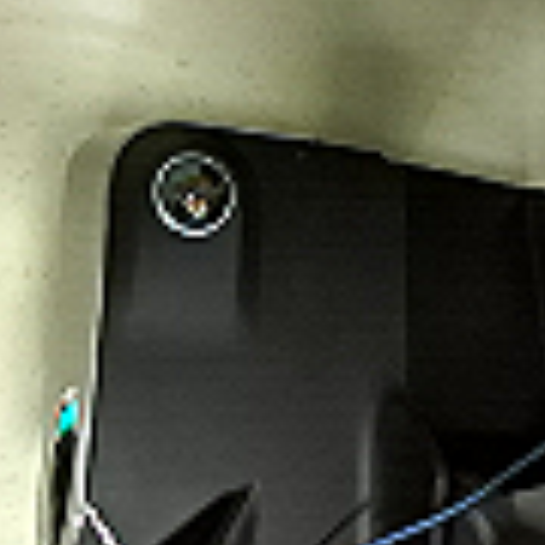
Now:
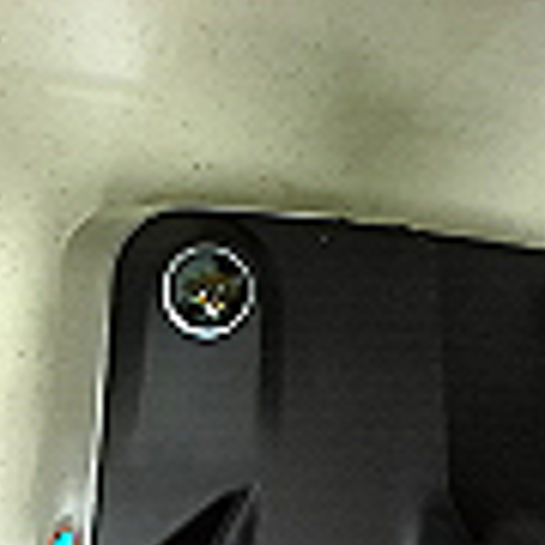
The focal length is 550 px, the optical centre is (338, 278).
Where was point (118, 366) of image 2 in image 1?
[116, 257]
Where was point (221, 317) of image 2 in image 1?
[204, 218]
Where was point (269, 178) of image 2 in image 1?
[261, 117]
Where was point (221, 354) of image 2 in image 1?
[203, 251]
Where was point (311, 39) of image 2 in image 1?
out of view
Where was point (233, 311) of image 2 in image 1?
[215, 214]
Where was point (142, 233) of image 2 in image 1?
[136, 141]
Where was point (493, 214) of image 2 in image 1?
[476, 160]
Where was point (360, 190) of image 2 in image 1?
[347, 132]
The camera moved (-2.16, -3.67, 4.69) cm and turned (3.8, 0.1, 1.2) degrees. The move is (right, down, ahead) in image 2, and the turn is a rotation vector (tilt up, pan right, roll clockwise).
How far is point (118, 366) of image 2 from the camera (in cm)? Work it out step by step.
Same point in image 1: (116, 257)
Lens distortion: small
With the camera's turn undone = (116, 257) rotated by (-3.8, -0.1, -1.2) degrees = (115, 298)
Disparity in y = 298 - 366 = -68 px
Pixels from centre = 298 - 278 = 20 px
Depth = (focal length * move down - pixels from centre * move ahead) / disparity = (550 * (-3.67) - 20 * 4.69) / (-68) = (-2018.5 - 93.8) / (-68) = -2112.3 / (-68) = 31.1 cm
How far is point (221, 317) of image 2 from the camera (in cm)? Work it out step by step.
Same point in image 1: (204, 218)
Lens distortion: small
With the camera's turn undone = (204, 218) rotated by (-3.8, -0.1, -1.2) degrees = (203, 257)
Disparity in y = 257 - 317 = -60 px
Pixels from centre = 257 - 278 = -21 px
Depth = (focal length * move down - pixels from centre * move ahead) / disparity = (550 * (-3.67) - (-21) * 4.69) / (-60) = (-2018.5 - (-98.49)) / (-60) = -1920.01 / (-60) = 32.0 cm
